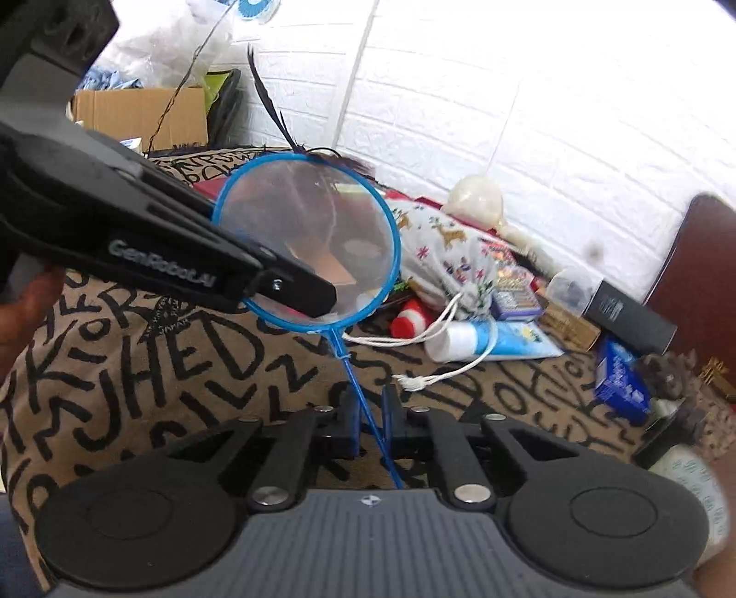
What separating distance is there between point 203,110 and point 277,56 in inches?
8.85

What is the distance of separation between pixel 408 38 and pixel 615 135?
38.8 centimetres

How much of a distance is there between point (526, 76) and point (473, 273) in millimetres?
409

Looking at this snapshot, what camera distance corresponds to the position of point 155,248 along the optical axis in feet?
0.215

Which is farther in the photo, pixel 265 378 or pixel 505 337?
pixel 505 337

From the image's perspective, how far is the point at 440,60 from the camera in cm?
45.2

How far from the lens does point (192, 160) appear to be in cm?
46.1

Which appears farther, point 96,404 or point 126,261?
point 96,404

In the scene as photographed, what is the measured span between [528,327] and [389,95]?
49.6cm

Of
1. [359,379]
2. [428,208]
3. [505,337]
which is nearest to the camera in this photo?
[359,379]

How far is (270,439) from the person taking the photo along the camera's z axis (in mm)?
82

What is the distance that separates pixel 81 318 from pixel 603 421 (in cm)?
37.6

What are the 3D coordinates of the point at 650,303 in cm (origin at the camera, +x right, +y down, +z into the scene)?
(40.7, -2.1, 37.7)

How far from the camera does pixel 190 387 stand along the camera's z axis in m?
0.155

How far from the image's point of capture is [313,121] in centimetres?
64.3

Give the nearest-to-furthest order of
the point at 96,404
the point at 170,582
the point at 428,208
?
the point at 170,582 < the point at 96,404 < the point at 428,208

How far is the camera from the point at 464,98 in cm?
45.9

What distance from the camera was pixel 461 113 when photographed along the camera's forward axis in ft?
1.553

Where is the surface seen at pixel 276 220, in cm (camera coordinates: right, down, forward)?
(-4.3, -4.5, 15.1)

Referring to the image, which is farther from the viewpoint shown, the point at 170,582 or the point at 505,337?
the point at 505,337

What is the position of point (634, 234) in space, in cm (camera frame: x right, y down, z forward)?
(37.9, -12.0, 37.5)

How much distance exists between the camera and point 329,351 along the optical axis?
0.206 meters

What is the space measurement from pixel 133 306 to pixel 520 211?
50.9 cm
